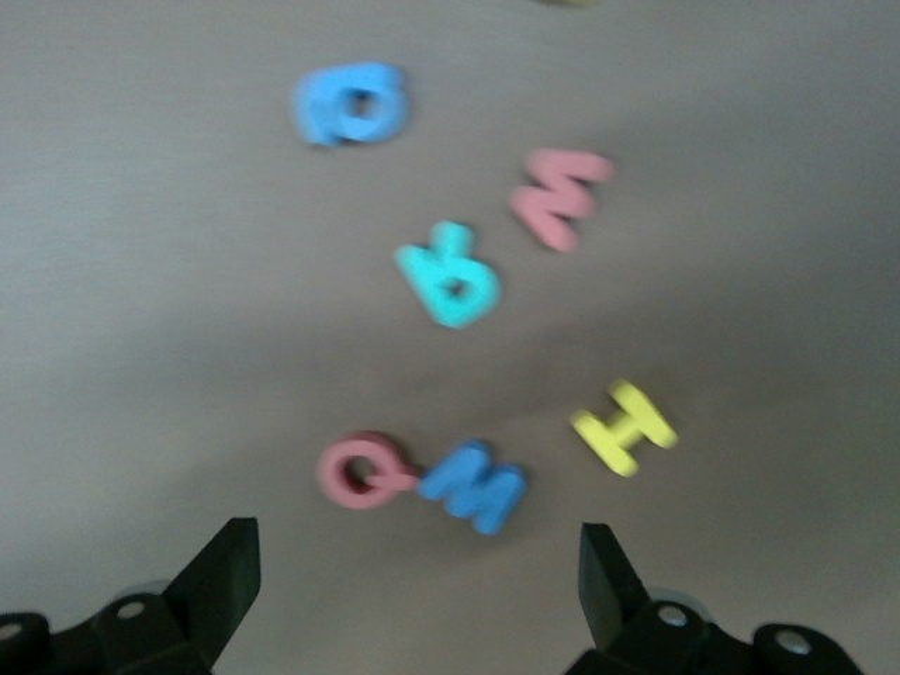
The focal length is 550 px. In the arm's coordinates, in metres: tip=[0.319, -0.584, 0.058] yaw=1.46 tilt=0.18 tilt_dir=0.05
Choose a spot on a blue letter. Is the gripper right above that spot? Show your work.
Blue letter: pixel (483, 492)
Going straight down, the gripper lands at: (424, 447)
Error right in the image ≈ 0.024 m
Error up in the image ≈ -0.019 m
Image right, in the arm's axes = (cos(yaw), sin(yaw)) = (cos(1.46), sin(1.46)) = (0.111, 0.994)
Image up, in the arm's axes = (-sin(yaw), cos(yaw)) = (-0.994, 0.111)
Move = error right × image right + error up × image up = 0.024 × (0.111, 0.994) + (-0.019) × (-0.994, 0.111) = (0.022, 0.022) m
Goal = tip + move = (0.319, -0.584) + (0.022, 0.022) = (0.341, -0.562) m
Length of the move = √(0.022² + 0.022²) = 0.031 m
Lined up (within 0.02 m)? 0.031 ≥ 0.02, so no
